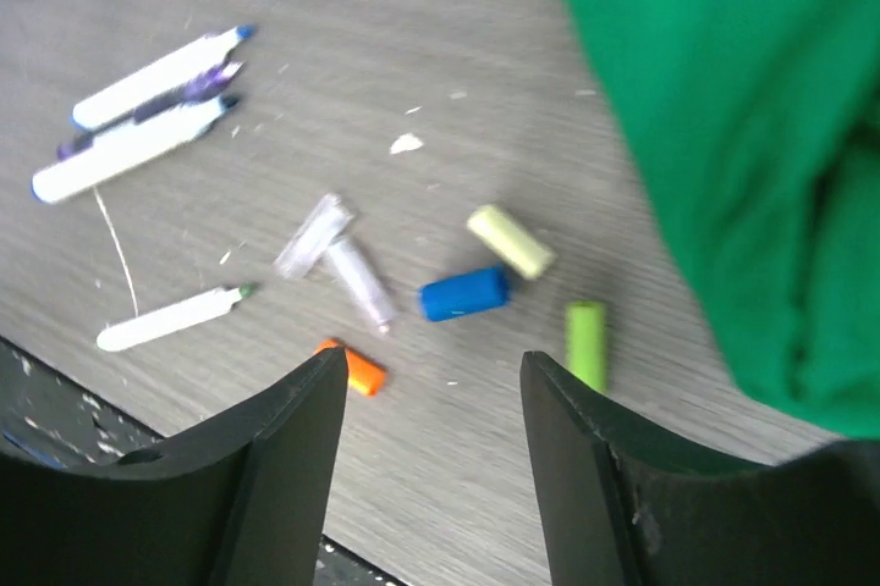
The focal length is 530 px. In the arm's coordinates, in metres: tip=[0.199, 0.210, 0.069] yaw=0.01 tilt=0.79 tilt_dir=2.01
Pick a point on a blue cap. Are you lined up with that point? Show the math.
Blue cap: at (467, 293)
Spot straight below the gripper: (492, 321)
Offset right in the picture ≈ -0.006 m
Offset up in the picture ≈ 0.013 m
Picture right, in the arm's axes = (cos(yaw), sin(yaw)) = (cos(0.01), sin(0.01)) = (1.000, 0.010)
Picture up, in the arm's axes = (-sin(yaw), cos(yaw)) = (-0.010, 1.000)
Move = offset right × picture right + offset up × picture up = -0.006 × (1.000, 0.010) + 0.013 × (-0.010, 1.000) = (-0.006, 0.013) m
New position = tip + move = (0.199, 0.210) + (-0.006, 0.013) = (0.193, 0.223) m
Length of the move = √((-0.006)² + 0.013²) = 0.014 m
Lined up (within 0.02 m)? 0.014 < 0.02, so yes
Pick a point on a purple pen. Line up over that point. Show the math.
Purple pen: at (204, 88)
Spot straight below the gripper: (492, 321)
Offset right in the picture ≈ -0.124 m
Offset up in the picture ≈ 0.094 m
Picture right, in the arm's axes = (cos(yaw), sin(yaw)) = (cos(0.01), sin(0.01)) = (1.000, 0.010)
Picture up, in the arm's axes = (-sin(yaw), cos(yaw)) = (-0.010, 1.000)
Move = offset right × picture right + offset up × picture up = -0.124 × (1.000, 0.010) + 0.094 × (-0.010, 1.000) = (-0.125, 0.093) m
New position = tip + move = (0.199, 0.210) + (-0.125, 0.093) = (0.074, 0.303) m
Length of the move = √((-0.125)² + 0.093²) = 0.156 m
Lined up before moving (within 0.02 m)? 0.156 ≥ 0.02, so no
